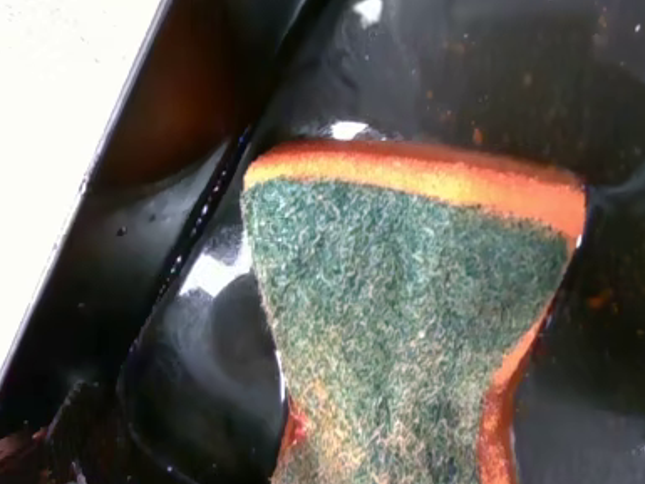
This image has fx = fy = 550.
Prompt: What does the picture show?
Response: A worn sponge with a rough scouring layer lies on a shiny, dark, wet-looking surface with some bits of residue, beside a bright white area.

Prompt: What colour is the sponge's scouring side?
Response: Dark green

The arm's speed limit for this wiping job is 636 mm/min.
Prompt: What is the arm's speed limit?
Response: 636 mm/min

Prompt: what depth is the green-and-orange sponge at x=396, y=312 at
Response: 92 mm

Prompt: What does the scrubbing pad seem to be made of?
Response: Coarse synthetic fibres

Prompt: How far off is point x=366, y=280 from whoever took this picture?
Response: 94 mm

Prompt: Camera-to-point x=592, y=355 range?
Response: 106 mm

